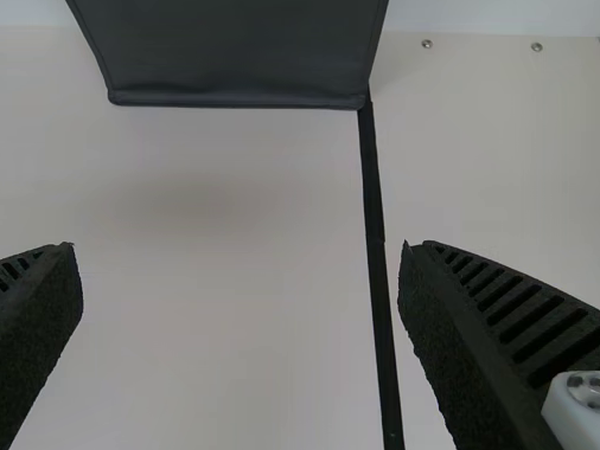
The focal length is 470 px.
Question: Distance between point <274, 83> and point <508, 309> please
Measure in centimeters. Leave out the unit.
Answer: 45.1

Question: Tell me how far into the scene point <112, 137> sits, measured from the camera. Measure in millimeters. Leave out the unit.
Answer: 501

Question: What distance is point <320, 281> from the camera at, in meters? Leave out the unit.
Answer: 0.449

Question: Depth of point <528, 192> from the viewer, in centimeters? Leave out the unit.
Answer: 50.6

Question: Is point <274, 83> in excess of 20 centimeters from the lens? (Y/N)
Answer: Y

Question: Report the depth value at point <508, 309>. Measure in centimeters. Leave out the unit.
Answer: 8.8

